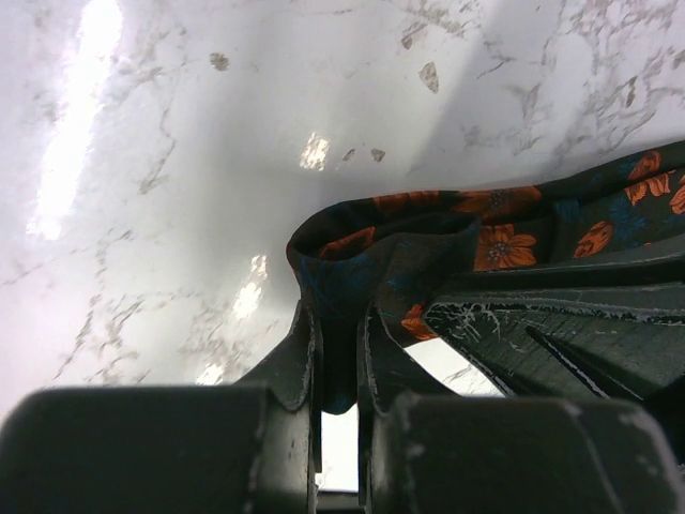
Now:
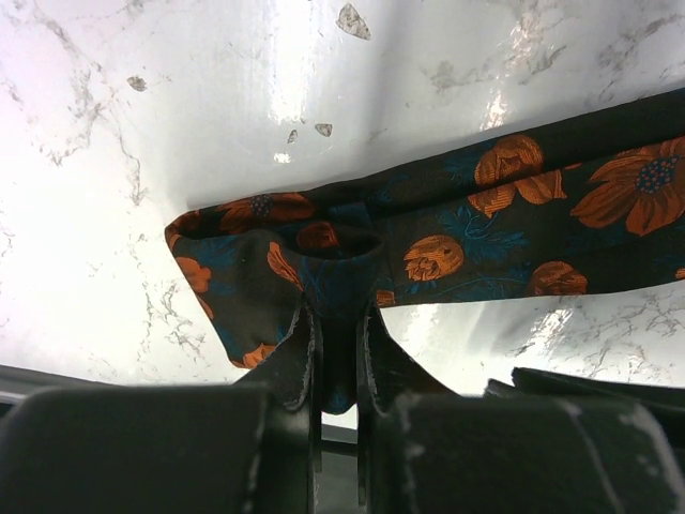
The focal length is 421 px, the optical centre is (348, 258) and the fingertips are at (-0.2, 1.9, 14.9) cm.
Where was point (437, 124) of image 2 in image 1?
[459, 171]
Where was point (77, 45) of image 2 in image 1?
[170, 2]
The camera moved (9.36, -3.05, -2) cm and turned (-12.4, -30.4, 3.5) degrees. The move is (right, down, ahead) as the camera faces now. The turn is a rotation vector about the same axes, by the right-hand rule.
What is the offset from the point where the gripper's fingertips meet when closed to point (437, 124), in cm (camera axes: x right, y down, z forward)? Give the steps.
In image 1: (459, 171)
Lens distortion: small
With the camera's turn undone = (459, 171) rotated by (12.4, 30.4, -3.5) degrees = (789, -9)
Parallax in x = 789 − 437 = 352 px
Pixels from centre = 789 − 348 = 441 px
Depth = (focal length × move right − pixels from centre × move ahead) ÷ parallax = (421 × 9.36 − 441 × (-2)) ÷ 352 = (3940.56 − (-882)) ÷ 352 = 4822.56 ÷ 352 = 13.7 cm
Right of the camera = (x − centre x) × depth ÷ focal length = (437 − 348) × 13.7 ÷ 421 = 2.9 cm
Down from the camera = (y − centre y) × depth ÷ focal length = (124 − 258) × 13.7 ÷ 421 = -4.4 cm
From the fingertips = (right, down, depth) − fingertips = (2.9, -4.4, 13.7) − (-0.2, 1.9, 14.9) = (3.1, -6.3, -1.2) cm
Between the fingers? no
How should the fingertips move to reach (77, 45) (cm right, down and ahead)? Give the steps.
In image 1: (170, 2)
Lens distortion: small
With the camera's turn undone = (170, 2) rotated by (12.4, 30.4, -3.5) degrees = (376, -106)
Parallax in x = 376 − 77 = 299 px
Pixels from centre = 376 − 348 = 28 px
Depth = (focal length × move right − pixels from centre × move ahead) ÷ parallax = (421 × 9.36 − 28 × (-2)) ÷ 299 = (3940.56 − (-56)) ÷ 299 = 3996.56 ÷ 299 = 13.4 cm
Right of the camera ≈ -8.8 cm
Down from the camera ≈ -6.9 cm
From the fingertips = (right, down, depth) − fingertips = (-8.8, -6.9, 13.4) − (-0.2, 1.9, 14.9) = (-8.6, -8.8, -1.5) cm
Between the fingers? no
